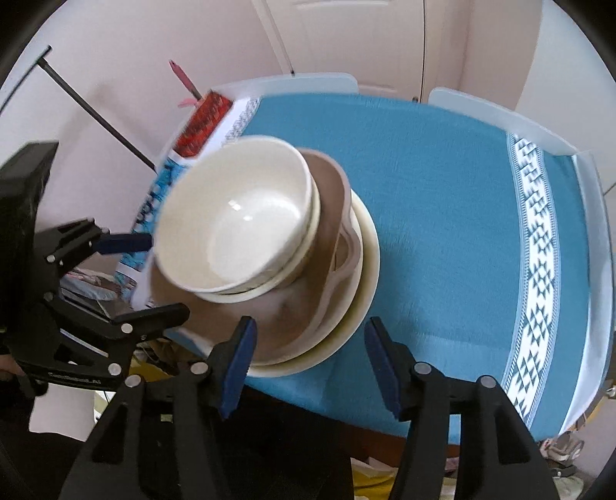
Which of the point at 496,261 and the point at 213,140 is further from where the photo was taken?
the point at 213,140

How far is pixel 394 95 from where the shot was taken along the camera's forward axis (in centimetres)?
95.4

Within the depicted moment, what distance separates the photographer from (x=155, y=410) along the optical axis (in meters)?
0.061

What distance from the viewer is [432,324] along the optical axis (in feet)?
0.539

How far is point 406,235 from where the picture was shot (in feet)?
0.627

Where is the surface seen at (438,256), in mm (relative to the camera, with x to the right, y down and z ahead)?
(110, -3, 178)

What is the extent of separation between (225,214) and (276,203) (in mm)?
49

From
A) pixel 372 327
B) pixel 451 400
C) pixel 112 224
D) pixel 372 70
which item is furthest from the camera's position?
pixel 372 70

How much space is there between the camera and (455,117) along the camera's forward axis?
0.711 ft

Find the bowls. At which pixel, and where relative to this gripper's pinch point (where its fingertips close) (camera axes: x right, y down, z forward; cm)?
(239, 219), offset (-6.0, -7.2, 7.1)

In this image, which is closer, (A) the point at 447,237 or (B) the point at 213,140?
(A) the point at 447,237

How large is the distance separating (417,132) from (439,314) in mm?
196

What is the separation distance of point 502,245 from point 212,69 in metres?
1.045

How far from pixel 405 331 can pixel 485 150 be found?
224 mm

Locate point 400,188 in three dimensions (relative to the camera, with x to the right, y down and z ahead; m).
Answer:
(0.088, -0.067, 0.204)

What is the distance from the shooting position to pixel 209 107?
326 mm

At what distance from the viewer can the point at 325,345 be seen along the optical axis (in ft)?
0.546

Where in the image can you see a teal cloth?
(443, 185)

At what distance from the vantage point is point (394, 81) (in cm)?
86.1
